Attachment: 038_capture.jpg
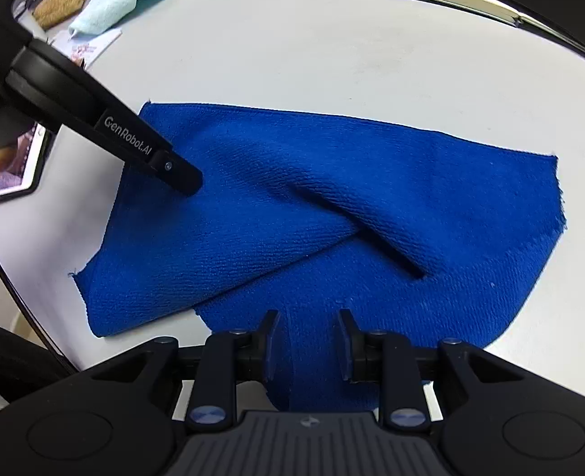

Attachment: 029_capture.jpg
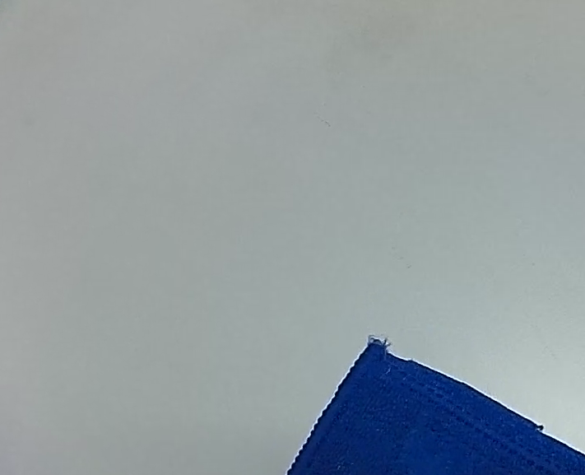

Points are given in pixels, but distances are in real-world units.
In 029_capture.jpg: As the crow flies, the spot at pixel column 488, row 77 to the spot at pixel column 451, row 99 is two centimetres.
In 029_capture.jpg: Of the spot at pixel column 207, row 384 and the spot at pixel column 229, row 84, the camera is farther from the spot at pixel column 229, row 84.
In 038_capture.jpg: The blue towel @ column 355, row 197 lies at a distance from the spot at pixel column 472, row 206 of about eight centimetres.
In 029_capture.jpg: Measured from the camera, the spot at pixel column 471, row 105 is twenty-three centimetres away.
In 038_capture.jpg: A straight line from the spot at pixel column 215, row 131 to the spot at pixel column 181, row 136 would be three centimetres long.
